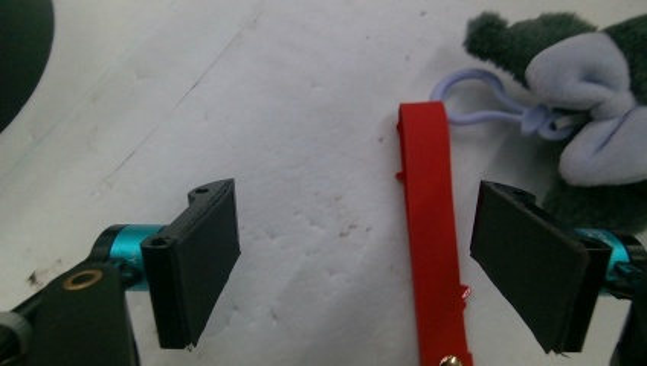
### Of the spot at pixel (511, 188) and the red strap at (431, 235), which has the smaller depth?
spot at pixel (511, 188)

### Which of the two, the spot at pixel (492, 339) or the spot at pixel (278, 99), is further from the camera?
spot at pixel (278, 99)

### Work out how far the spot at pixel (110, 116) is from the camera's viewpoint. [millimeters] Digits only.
140

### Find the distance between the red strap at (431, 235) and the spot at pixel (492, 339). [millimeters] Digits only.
44

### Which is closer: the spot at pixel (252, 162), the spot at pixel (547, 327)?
spot at pixel (547, 327)

